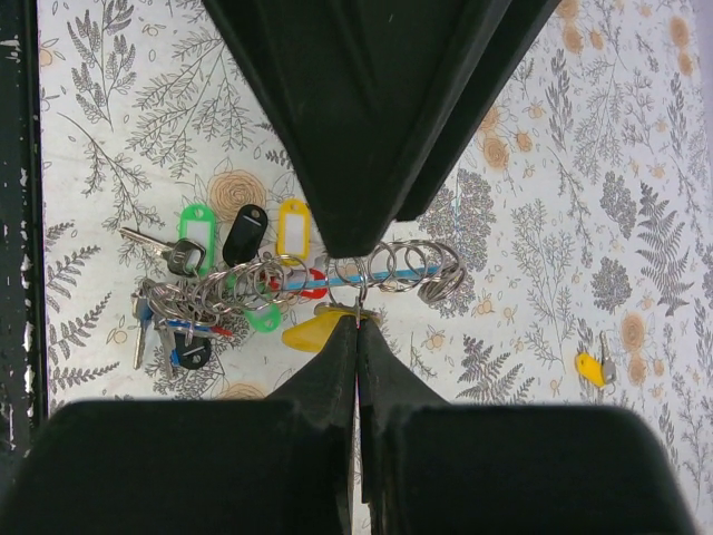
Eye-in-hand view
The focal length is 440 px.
For the fingers to line up with the yellow key at (587, 365), the hand should shift 22 centimetres right.
The yellow key at (587, 365) lies ahead of the gripper tips, along the gripper axis, by 12 centimetres.
